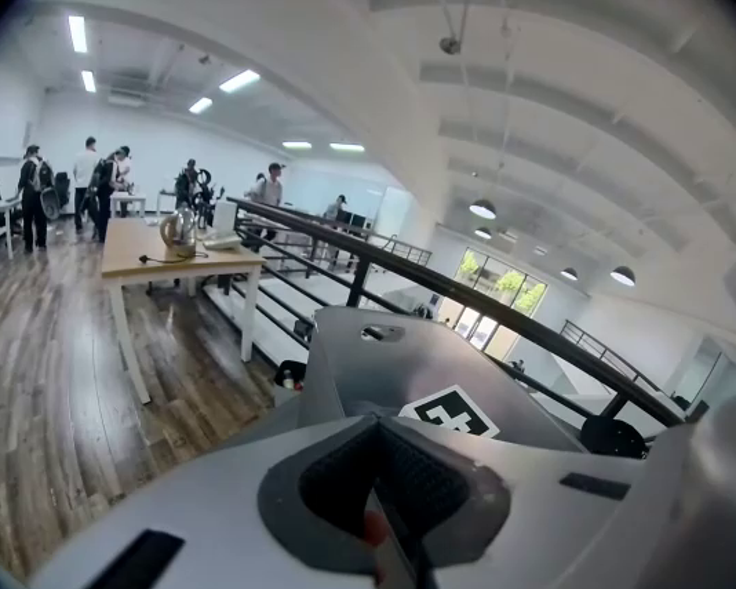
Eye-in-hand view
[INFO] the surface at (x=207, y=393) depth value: 0.95 m
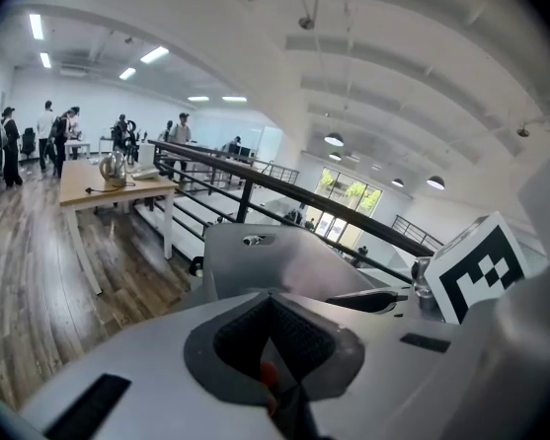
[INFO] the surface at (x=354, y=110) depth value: 3.62 m
